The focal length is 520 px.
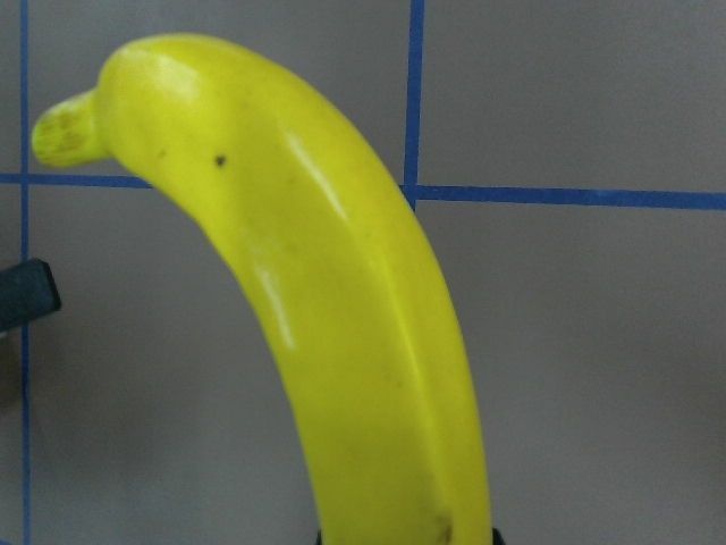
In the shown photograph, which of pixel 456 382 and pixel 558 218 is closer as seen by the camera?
pixel 456 382

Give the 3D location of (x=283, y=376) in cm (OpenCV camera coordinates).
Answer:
(-1.5, 2.0, 9.8)

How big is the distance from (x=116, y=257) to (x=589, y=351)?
1.336 feet

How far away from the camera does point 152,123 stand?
101 millimetres

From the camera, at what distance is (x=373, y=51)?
1.242 ft

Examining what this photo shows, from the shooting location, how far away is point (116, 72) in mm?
108

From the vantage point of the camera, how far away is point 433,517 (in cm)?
8.9

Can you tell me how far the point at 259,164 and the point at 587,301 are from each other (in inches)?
11.72

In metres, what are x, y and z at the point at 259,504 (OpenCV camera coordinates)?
(-0.088, 0.199, 0.444)

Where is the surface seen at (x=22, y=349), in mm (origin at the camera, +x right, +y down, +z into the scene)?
(-353, 81, 540)

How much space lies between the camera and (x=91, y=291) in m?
0.498

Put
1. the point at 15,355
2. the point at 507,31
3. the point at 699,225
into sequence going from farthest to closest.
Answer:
the point at 15,355
the point at 507,31
the point at 699,225

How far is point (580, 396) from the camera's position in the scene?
1.127 feet

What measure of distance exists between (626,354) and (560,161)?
5.12 inches

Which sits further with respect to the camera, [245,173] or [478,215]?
[478,215]

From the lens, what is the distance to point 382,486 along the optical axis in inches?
3.58

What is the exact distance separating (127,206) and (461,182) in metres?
0.303

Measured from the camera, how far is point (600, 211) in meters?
0.331

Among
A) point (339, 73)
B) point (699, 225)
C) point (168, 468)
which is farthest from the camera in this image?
point (168, 468)

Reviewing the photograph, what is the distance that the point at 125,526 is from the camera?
1.652 ft

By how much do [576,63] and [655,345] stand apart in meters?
0.184

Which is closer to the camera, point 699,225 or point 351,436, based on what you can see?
point 351,436
